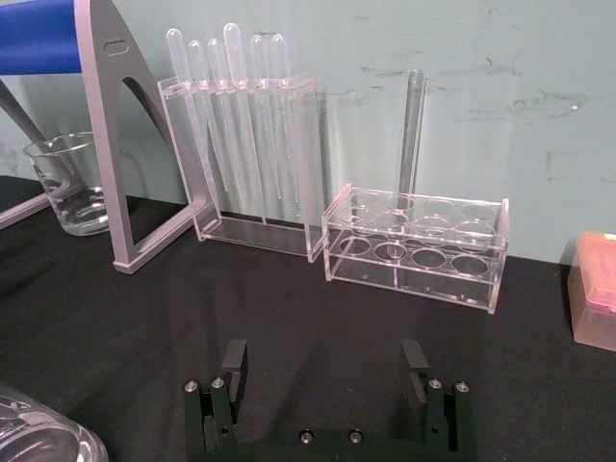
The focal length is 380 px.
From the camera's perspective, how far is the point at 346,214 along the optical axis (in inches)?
16.04

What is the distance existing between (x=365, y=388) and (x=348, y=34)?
299mm

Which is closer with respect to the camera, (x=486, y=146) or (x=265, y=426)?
(x=265, y=426)

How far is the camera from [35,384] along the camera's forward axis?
0.299m

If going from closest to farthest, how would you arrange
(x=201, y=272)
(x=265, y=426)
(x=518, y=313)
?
(x=265, y=426)
(x=518, y=313)
(x=201, y=272)

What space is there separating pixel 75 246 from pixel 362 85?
0.398m

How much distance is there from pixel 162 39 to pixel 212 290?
0.292 meters

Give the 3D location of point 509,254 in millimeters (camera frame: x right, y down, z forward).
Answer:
(208, 24, 384)

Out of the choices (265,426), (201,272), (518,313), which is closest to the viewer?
(265,426)

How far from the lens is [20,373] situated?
0.308m

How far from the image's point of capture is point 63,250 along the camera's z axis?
1.550ft

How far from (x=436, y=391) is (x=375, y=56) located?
298 mm

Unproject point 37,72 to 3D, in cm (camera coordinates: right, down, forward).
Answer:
(-28.4, -16.8, 39.7)

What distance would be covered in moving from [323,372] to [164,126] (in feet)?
1.073

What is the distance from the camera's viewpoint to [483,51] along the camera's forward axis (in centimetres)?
30.4

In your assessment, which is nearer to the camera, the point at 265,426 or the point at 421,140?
the point at 265,426

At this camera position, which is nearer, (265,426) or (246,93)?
(265,426)

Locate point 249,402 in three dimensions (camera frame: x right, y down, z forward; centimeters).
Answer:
(-4.0, 12.3, 27.0)

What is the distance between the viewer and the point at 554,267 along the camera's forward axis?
363 millimetres

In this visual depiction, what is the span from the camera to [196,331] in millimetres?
332

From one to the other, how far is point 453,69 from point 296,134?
0.508ft

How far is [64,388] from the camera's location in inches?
11.51

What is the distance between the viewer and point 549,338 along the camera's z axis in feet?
0.962
